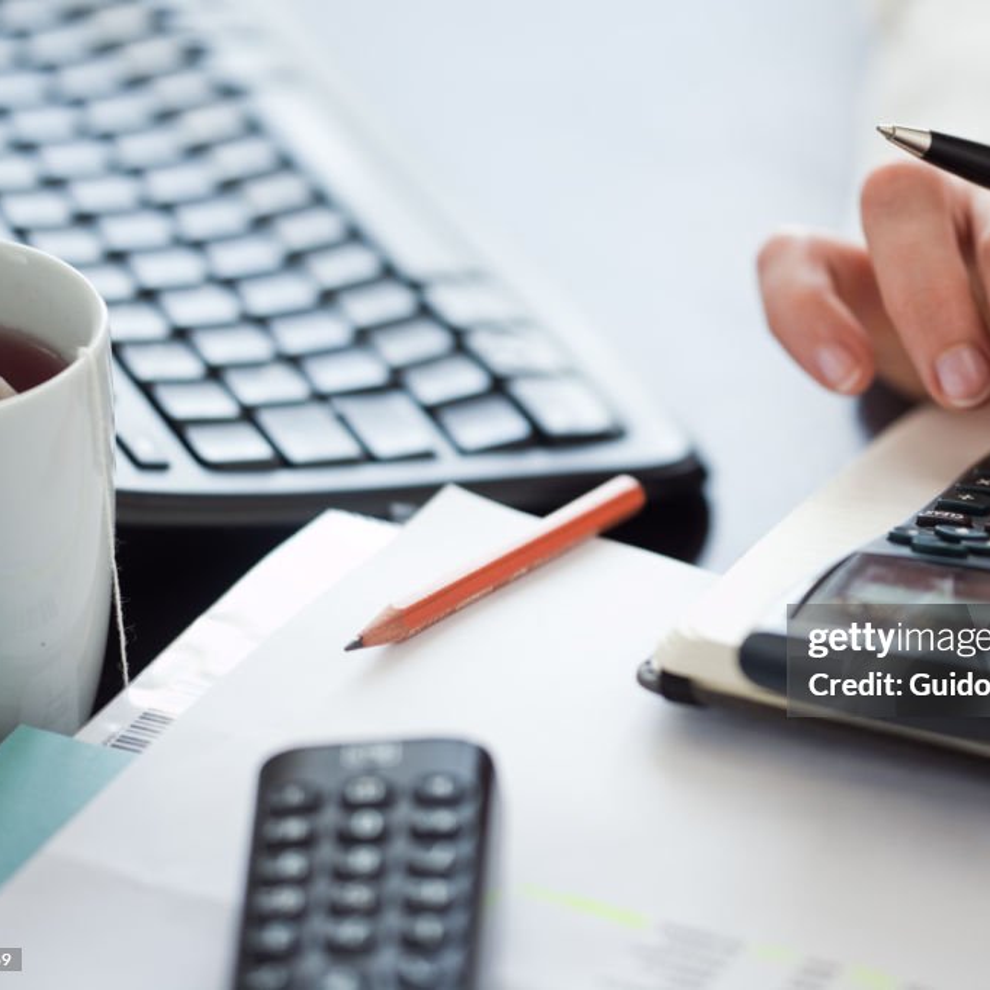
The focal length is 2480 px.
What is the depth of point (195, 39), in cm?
66.0
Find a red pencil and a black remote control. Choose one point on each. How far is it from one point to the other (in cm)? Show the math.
Red pencil: at (511, 561), depth: about 47.6 cm
Black remote control: at (367, 867), depth: about 39.9 cm
Difference in the image plane: about 5.1 cm
Depth difference = 47.6 - 39.9 = 7.7 cm
Total distance = sqrt(difference in the image plane^2 + depth difference^2) = sqrt(5.1^2 + 7.7^2) = 9.2 cm
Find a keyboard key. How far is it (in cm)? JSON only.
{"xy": [563, 408], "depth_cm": 52.5}
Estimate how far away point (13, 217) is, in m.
0.569
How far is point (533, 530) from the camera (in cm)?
48.5
